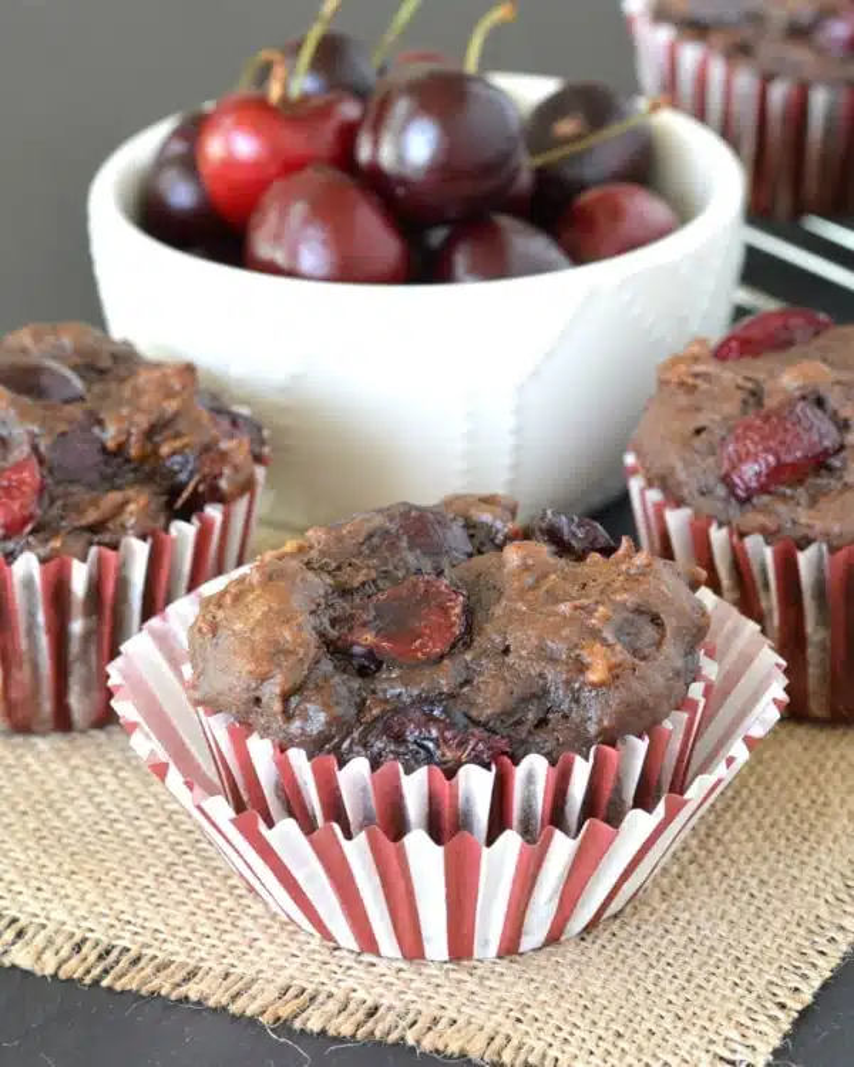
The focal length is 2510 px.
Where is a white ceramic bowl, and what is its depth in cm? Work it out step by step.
Pixel: (436, 347)
Edge pixels: (111, 330), (720, 330)
Size in pixels = 720 − 111 = 609 px
True size ≈ 9.8 cm
Depth = focal length × true size / size in pixels = 2510 × 9.8 / 609 = 40.4 cm
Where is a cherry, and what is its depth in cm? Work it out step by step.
Pixel: (326, 231)
Edge pixels: (252, 216), (407, 249)
Size in pixels = √((407 − 252)² + (249 − 216)²) = 158 px
True size ≈ 2.5 cm
Depth = focal length × true size / size in pixels = 2510 × 2.5 / 158 = 39.7 cm
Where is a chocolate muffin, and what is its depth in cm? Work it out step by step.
Pixel: (450, 638)
Edge pixels: (190, 646), (706, 625)
Size in pixels = √((706 − 190)² + (646 − 625)²) = 516 px
True size ≈ 6.7 cm
Depth = focal length × true size / size in pixels = 2510 × 6.7 / 516 = 32.6 cm
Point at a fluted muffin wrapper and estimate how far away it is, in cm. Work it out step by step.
Pixel: (434, 821)
Edge pixels: (184, 804), (725, 787)
Size in pixels = √((725 − 184)² + (804 − 787)²) = 541 px
True size ≈ 7.1 cm
Depth = focal length × true size / size in pixels = 2510 × 7.1 / 541 = 32.9 cm
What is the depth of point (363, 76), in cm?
41.8
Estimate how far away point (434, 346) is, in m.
0.39
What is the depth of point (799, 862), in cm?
35.2
